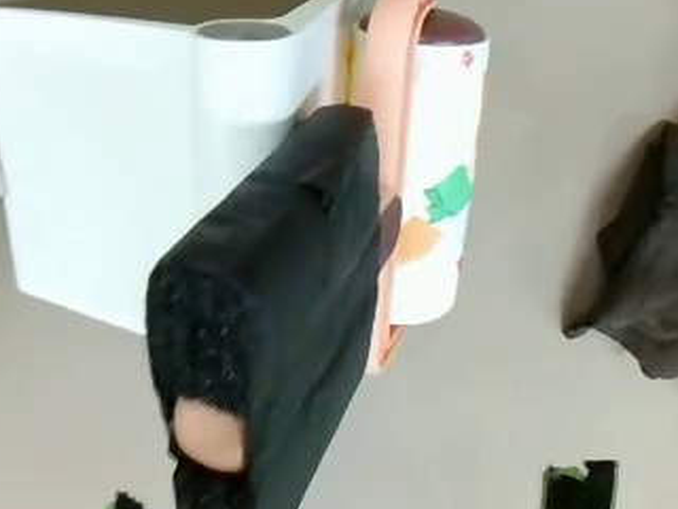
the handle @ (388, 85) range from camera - 0.204 metres
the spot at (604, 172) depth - 0.355 metres
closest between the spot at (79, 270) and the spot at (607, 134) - The spot at (79, 270)
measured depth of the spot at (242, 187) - 0.137 metres
